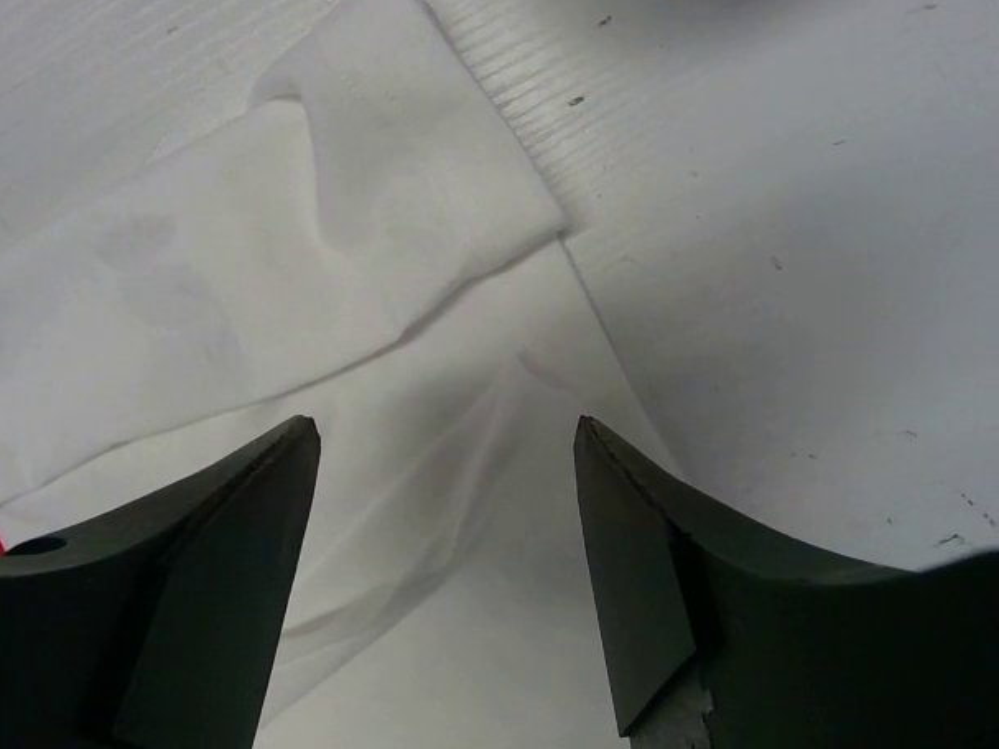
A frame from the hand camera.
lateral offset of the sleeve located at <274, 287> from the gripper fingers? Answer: 5.4 cm left
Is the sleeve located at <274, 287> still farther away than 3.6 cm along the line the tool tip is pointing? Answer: Yes
